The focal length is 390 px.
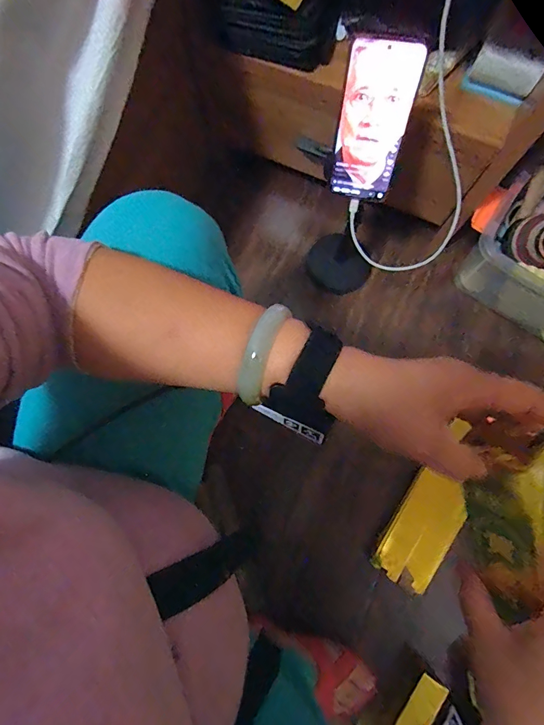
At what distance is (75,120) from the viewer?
0.369m

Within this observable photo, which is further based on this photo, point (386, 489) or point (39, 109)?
point (386, 489)

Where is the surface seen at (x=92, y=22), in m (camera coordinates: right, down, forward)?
(-0.162, -0.307, 0.351)

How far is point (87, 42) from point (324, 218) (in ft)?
1.519

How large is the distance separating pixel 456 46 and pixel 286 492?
0.688 m

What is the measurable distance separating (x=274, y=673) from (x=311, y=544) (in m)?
0.275

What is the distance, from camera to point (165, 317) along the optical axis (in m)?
0.242

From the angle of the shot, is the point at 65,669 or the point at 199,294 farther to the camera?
the point at 199,294

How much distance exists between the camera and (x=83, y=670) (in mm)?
167

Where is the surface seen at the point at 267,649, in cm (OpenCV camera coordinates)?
(-0.5, 31.8, 43.1)

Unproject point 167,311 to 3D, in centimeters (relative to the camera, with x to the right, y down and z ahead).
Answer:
(-6.5, -3.2, 24.2)

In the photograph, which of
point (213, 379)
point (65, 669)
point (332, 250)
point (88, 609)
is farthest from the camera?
point (332, 250)

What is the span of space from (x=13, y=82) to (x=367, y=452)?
0.636m

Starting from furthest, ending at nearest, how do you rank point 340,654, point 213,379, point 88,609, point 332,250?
point 332,250 → point 340,654 → point 213,379 → point 88,609

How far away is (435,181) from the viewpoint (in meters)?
0.610

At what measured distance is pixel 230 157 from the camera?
655 millimetres

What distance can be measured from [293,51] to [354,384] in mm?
541

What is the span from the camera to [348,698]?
575 millimetres

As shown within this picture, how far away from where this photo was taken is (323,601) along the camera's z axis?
2.044ft

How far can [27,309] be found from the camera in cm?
20.4

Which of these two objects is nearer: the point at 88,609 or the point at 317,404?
the point at 88,609

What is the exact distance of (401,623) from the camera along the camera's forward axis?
59.2 cm

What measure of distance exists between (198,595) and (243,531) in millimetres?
385
